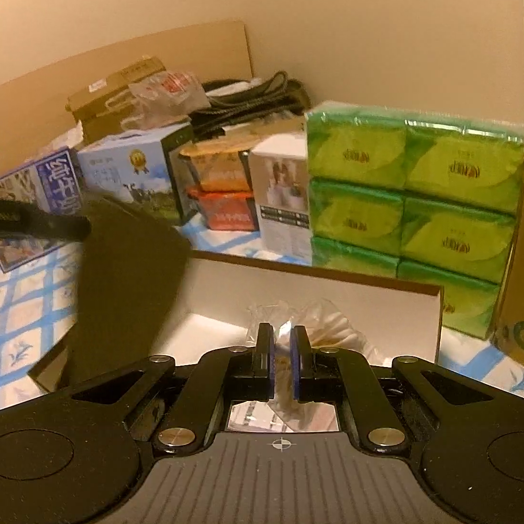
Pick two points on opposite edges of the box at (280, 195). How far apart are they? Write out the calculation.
Physical size ≈ 20.0 cm
Endpoints: (276, 134), (284, 254)
Apparent size = √((284 − 276)² + (254 − 134)²) = 120 px
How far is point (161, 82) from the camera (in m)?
1.173
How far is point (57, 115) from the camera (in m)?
1.232
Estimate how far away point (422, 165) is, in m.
0.358
